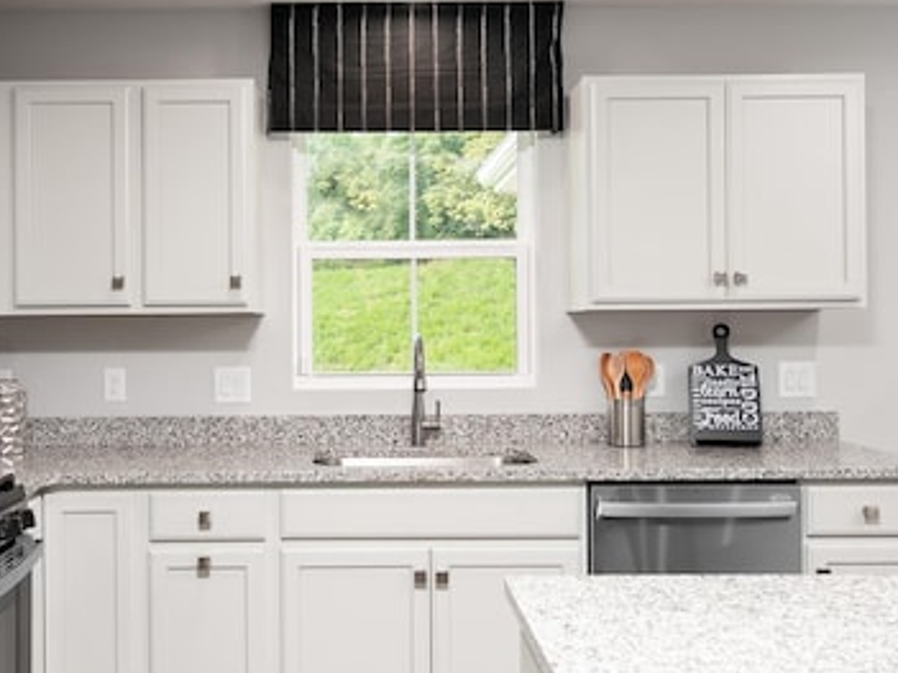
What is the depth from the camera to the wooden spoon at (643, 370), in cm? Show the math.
Opposite edges: (639, 349), (639, 398)
True span across the line of sight: about 16.4 cm
Span in pixels = 398 - 349 = 49 px
Focal length: about 1000 px
Distance = focal length * true span / span in pixels = 1000 * 16.4 / 49 = 334.7 cm
